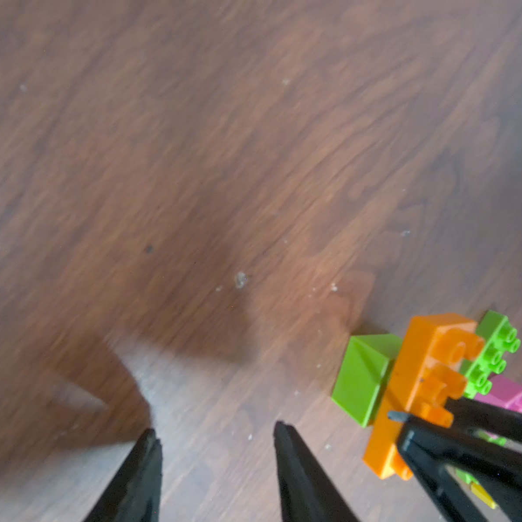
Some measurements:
The planar move that aligns the end effector with the orange lego block located at (441, 341) is 8 cm right and 2 cm up.
In the tool frame, the bottom green brick located at (372, 353) is offset from the fingertips by 6 cm right, 0 cm up and 3 cm forward.
